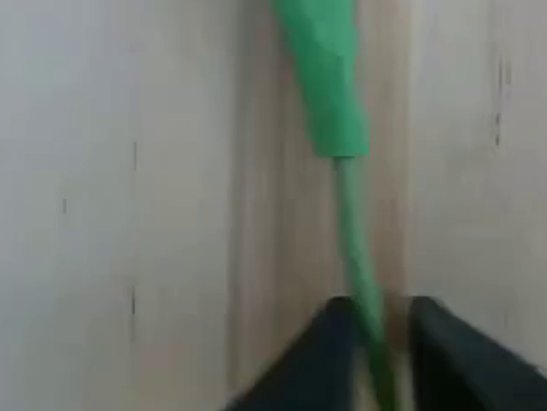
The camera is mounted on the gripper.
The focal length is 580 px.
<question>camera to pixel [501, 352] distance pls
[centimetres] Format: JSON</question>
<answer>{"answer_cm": 7.8}</answer>
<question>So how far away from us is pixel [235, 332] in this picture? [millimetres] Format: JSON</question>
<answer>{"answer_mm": 91}</answer>
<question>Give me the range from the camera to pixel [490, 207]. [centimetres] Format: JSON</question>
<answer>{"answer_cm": 8.6}</answer>
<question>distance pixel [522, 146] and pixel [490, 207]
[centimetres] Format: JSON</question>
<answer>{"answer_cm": 1.1}</answer>
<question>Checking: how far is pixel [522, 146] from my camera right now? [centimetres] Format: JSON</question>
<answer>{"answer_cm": 8.6}</answer>
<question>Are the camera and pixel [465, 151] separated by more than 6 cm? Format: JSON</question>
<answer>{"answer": true}</answer>
